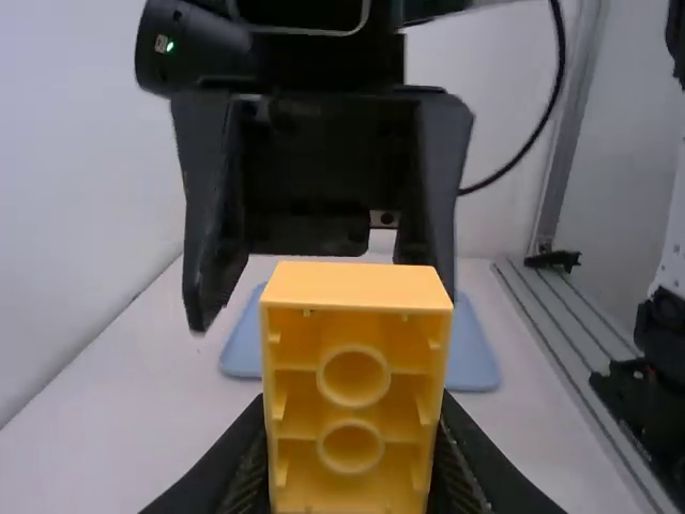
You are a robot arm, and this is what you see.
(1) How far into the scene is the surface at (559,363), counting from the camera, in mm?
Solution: The depth is 588 millimetres.
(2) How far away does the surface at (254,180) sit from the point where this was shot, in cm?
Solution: 16.6 centimetres from the camera.
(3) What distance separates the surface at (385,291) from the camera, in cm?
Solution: 7.2 centimetres, roughly.
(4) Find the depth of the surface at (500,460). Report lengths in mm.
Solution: Estimated at 62 millimetres.
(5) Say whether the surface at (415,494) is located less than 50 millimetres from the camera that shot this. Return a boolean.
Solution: false
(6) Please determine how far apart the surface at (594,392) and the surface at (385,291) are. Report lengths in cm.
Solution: 55.8 centimetres or so.
